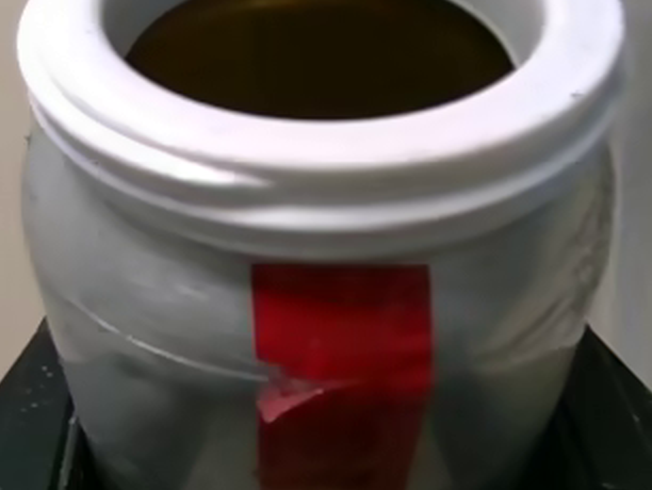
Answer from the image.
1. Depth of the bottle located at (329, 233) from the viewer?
Somewhere near 5.8 cm.
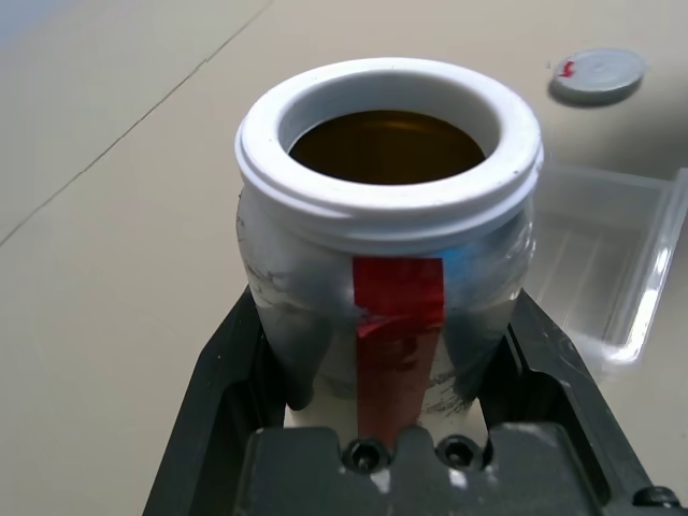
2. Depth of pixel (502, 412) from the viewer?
Somewhere near 8.6 cm.
